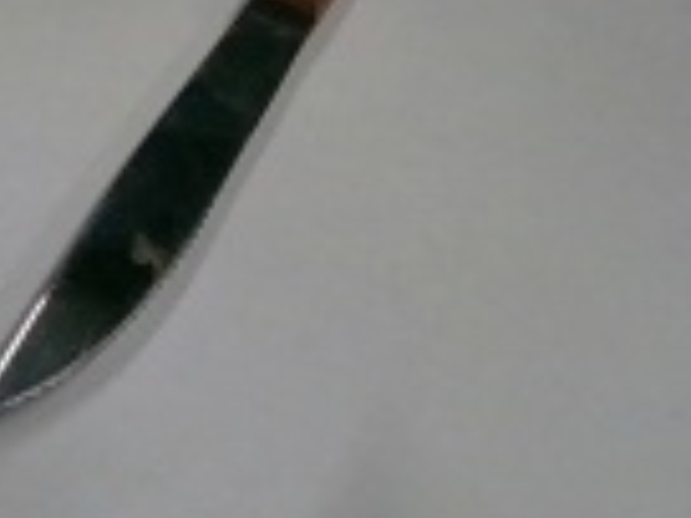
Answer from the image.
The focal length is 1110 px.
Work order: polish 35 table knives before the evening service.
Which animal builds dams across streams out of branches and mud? Beavers build dams out of branches and mud.
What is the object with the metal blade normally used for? It is normally used for cutting food.
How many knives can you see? I can see one knife.
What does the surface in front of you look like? A plain, pale grey surface
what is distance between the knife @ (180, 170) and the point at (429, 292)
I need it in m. 0.044
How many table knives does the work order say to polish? The work order says to polish 35 table knives.
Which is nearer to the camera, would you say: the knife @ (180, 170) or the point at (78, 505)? point at (78, 505)
